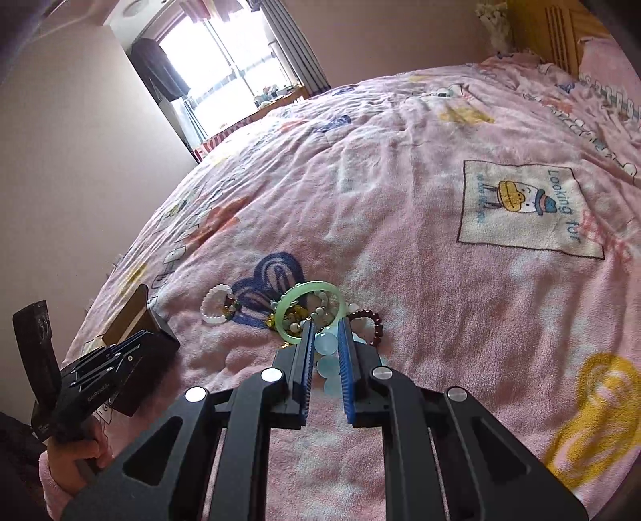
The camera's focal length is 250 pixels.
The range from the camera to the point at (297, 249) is 31.0 cm.
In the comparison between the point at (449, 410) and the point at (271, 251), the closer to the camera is the point at (449, 410).
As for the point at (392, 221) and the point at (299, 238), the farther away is the point at (299, 238).
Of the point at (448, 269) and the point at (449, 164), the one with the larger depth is the point at (449, 164).
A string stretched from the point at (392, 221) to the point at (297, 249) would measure 12.2 cm.
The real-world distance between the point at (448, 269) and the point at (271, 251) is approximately 22.6 cm.
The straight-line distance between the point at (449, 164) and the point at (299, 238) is 24.5 cm.
